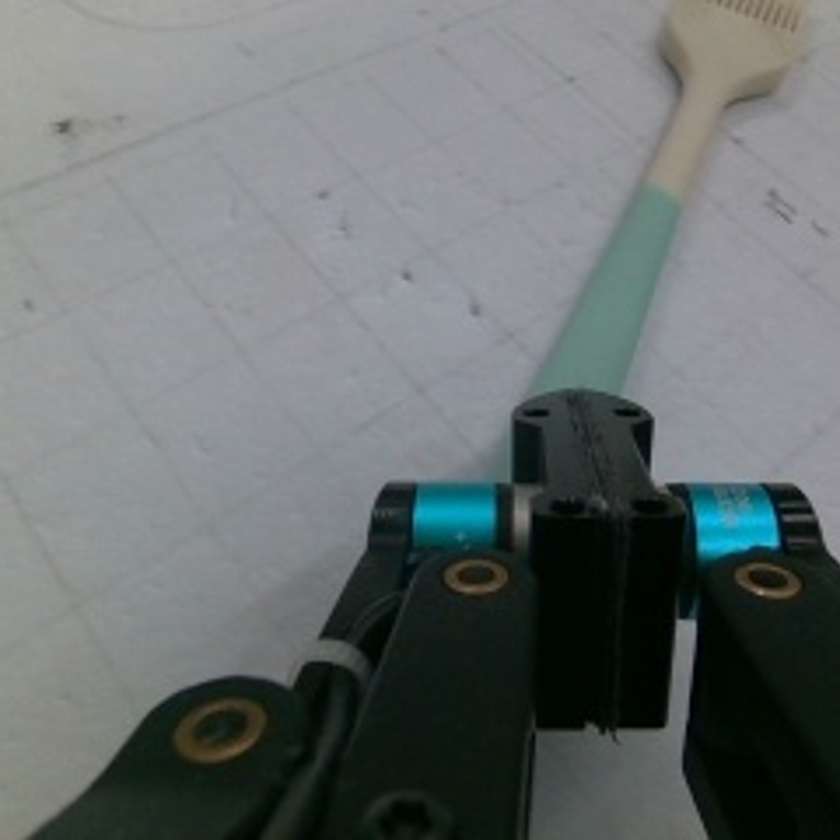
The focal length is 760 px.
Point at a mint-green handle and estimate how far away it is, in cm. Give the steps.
Pixel: (589, 358)
Opposite edges: (585, 286), (645, 316)
Apparent size = sqrt((645 - 585)**2 + (316 - 286)**2) = 67 px
Actual size ~ 1.3 cm
Distance = focal length * actual size / apparent size = 760 * 1.3 / 67 = 14.7 cm
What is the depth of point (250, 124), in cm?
15.7
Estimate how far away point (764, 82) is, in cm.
18.1
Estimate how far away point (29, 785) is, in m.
0.094
